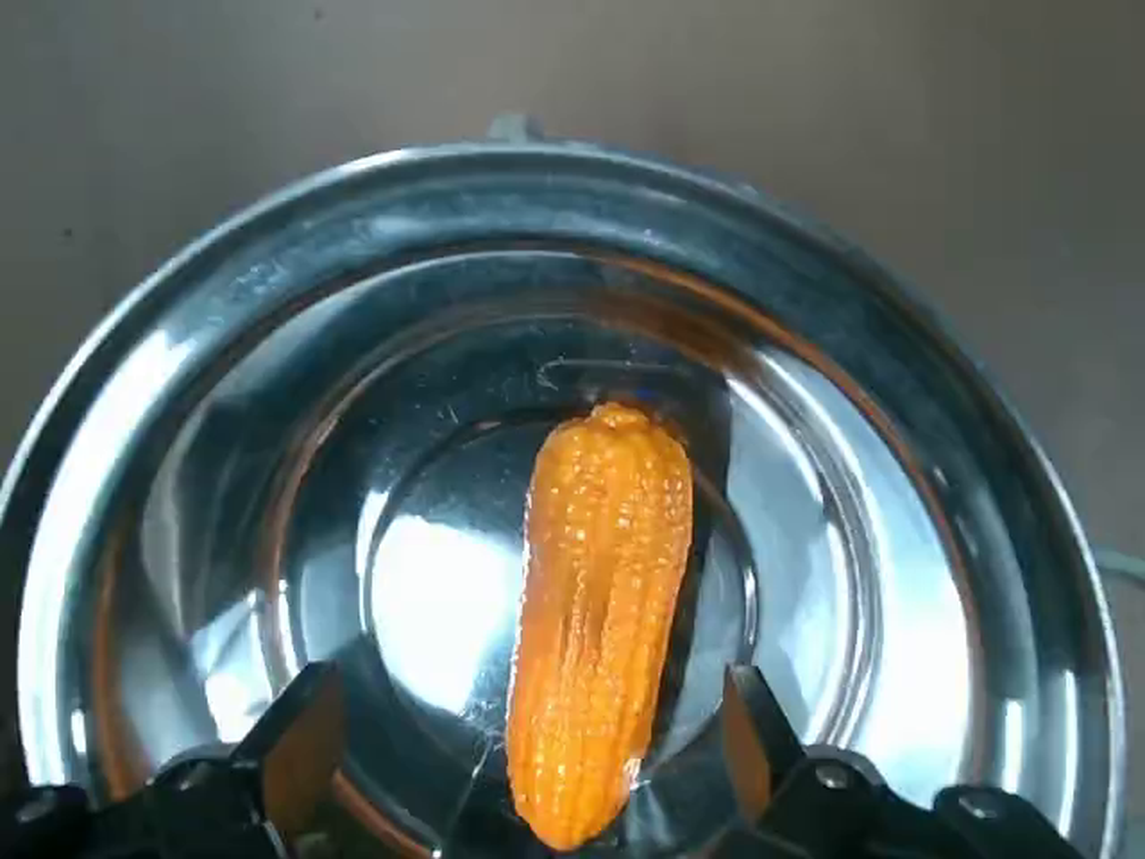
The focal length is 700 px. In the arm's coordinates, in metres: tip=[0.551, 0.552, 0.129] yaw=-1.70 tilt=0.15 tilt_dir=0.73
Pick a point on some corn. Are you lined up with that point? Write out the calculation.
Corn: pixel (598, 591)
Where the gripper would land: (556, 633)
Error right in the picture ≈ 0.011 m
Error up in the picture ≈ 0.011 m
Picture right, in the arm's axes = (cos(yaw), sin(yaw)) = (cos(-1.70), sin(-1.70)) = (-0.129, -0.992)
Picture up, in the arm's axes = (-sin(yaw), cos(yaw)) = (0.992, -0.129)
Move = error right × picture right + error up × picture up = 0.011 × (-0.129, -0.992) + 0.011 × (0.992, -0.129) = (0.009, -0.012) m
New position = tip + move = (0.551, 0.552) + (0.009, -0.012) = (0.560, 0.540) m
Distance to move = √(0.009² + (-0.012)²) = 0.015 m
Lined up (within 0.02 m)? 0.015 < 0.02, so yes
